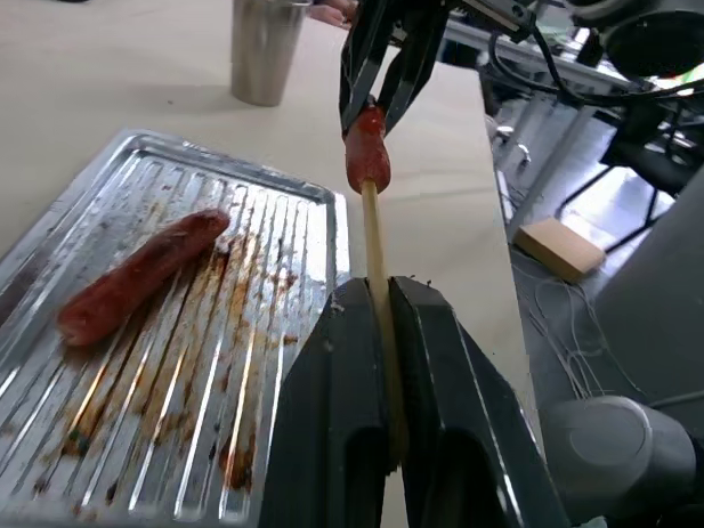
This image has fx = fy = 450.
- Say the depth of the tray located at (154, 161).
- 265 mm
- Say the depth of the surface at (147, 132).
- 286 mm
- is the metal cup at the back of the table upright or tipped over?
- It's standing upright.
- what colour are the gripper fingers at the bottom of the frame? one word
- Black
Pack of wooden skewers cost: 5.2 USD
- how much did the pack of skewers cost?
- 5.2 USD
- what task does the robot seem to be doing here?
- Putting a sausage on a stick
